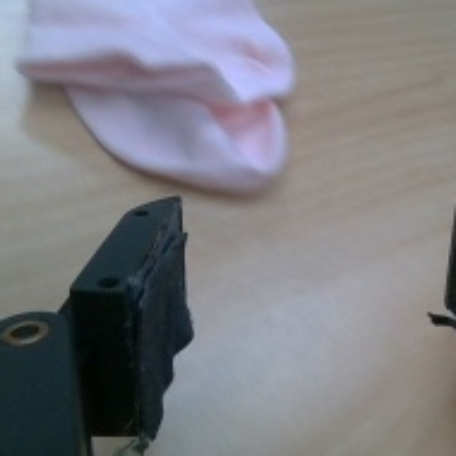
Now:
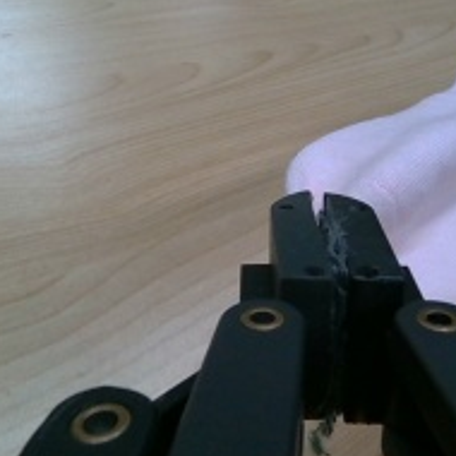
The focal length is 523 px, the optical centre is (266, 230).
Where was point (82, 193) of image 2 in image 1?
hidden
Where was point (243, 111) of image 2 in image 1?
[311, 20]
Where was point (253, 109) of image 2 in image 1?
[320, 19]
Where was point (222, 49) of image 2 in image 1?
out of view
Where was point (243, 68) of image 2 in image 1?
out of view
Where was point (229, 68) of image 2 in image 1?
out of view
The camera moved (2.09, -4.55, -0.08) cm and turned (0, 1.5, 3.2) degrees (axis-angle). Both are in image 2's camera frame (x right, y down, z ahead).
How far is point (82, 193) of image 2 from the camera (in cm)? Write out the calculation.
Same point in image 1: hidden, so can't triangulate
Depth ~ 19.8 cm
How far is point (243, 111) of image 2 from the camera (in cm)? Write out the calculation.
Same point in image 1: (311, 20)
Lens distortion: small
With the camera's turn undone = (311, 20) rotated by (0, -1.5, -3.2) degrees = (285, 19)
Parallax in y = 19 - 111 = -92 px
Pixels from centre = 19 - 230 = -211 px
Depth = (focal length * move down - pixels from centre * move ahead) / parallax = (523 * (-4.55) - (-211) * (-0.08)) / (-92) = (-2379.65 - 16.88) / (-92) = -2396.53 / (-92) = 26.0 cm
